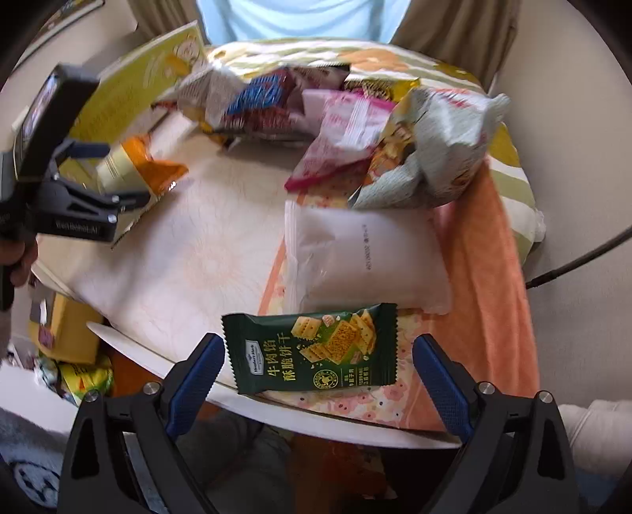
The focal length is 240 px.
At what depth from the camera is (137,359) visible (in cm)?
12.8

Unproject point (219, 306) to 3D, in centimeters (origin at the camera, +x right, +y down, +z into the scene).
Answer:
(-6.8, 2.6, 15.9)

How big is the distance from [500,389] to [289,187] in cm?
19.5

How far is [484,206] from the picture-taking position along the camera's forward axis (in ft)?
0.379

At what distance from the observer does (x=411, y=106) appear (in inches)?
4.49

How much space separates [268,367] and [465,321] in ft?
0.358

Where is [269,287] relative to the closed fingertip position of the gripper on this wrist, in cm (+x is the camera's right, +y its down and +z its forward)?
(-3.3, -2.5, 3.4)

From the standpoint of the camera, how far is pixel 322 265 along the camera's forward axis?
0.440 ft

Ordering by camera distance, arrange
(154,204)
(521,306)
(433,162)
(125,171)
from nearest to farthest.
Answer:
(521,306) < (433,162) < (125,171) < (154,204)

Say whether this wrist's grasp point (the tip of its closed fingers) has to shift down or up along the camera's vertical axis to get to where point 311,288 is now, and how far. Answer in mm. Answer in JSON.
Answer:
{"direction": "up", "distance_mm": 26}

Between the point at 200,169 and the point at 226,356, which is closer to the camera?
the point at 226,356

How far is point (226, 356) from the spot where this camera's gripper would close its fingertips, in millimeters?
62

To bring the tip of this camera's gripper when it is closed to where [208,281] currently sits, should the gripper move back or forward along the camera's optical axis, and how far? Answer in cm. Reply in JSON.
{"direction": "forward", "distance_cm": 3.7}

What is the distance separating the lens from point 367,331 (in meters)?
0.120

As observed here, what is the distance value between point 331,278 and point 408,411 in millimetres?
90

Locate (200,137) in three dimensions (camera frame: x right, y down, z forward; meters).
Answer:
(-0.138, -0.157, 0.234)

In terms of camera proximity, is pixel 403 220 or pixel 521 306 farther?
pixel 403 220

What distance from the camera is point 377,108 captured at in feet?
0.550

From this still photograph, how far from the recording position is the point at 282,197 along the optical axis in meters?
0.192

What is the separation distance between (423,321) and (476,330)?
43 millimetres

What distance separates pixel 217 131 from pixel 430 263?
22.1 centimetres

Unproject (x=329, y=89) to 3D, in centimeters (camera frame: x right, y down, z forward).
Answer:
(1.2, -16.8, 18.0)

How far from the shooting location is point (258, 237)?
17.8 centimetres

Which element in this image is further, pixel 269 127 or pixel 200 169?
pixel 200 169

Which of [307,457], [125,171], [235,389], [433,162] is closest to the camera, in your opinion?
[433,162]

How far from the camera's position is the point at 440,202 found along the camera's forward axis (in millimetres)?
151

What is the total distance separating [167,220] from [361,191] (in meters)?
0.171
